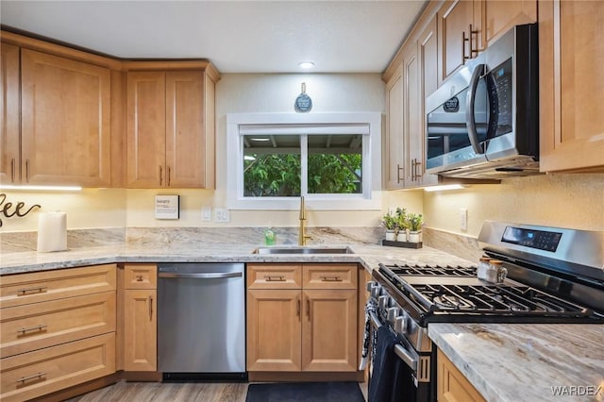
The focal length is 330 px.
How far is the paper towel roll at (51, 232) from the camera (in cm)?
231.6
